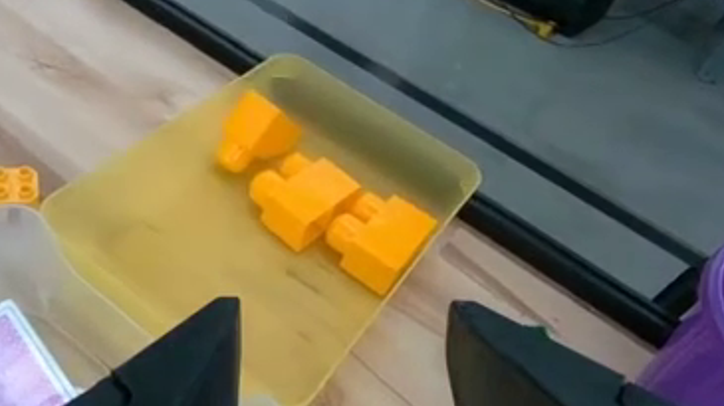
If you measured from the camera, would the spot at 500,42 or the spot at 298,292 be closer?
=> the spot at 298,292
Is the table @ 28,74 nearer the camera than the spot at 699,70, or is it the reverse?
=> the table @ 28,74
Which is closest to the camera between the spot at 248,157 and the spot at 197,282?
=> the spot at 197,282
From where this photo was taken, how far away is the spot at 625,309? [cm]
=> 50.4cm
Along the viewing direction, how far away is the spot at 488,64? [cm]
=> 251.0cm
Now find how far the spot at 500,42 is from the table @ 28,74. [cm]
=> 236.9cm
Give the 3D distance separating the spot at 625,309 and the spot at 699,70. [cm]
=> 284.7cm
